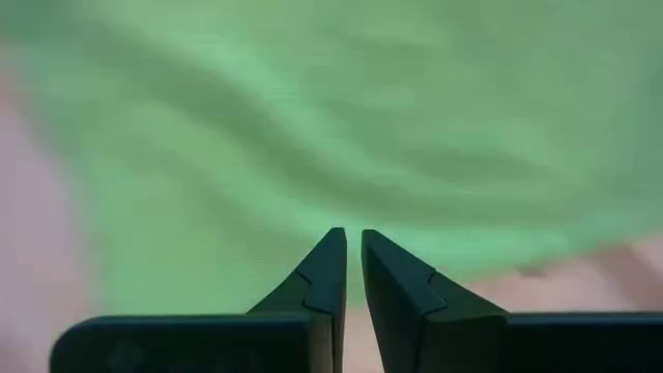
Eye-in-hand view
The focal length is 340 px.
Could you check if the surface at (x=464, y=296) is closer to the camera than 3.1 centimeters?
No.
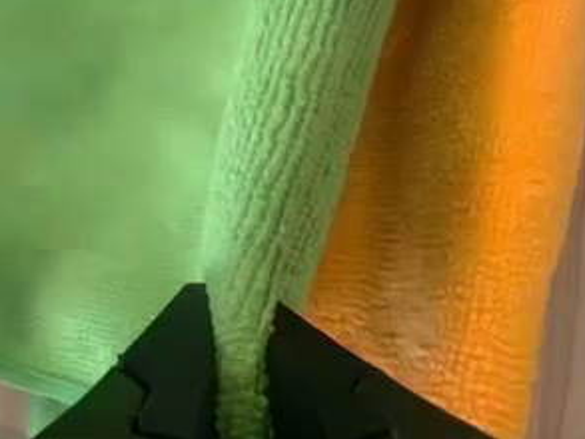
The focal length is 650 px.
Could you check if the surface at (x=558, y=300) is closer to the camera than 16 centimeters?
No.
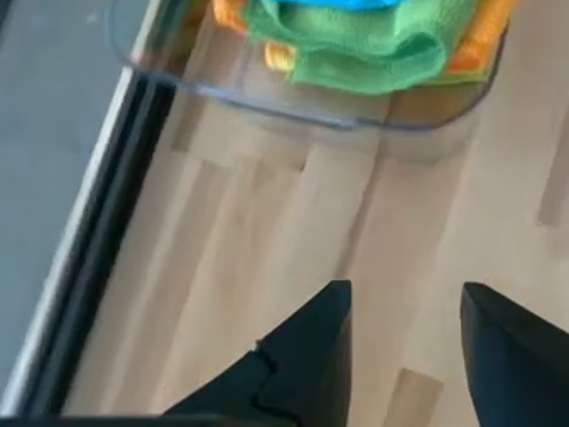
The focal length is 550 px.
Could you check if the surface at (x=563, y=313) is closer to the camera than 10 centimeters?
No.
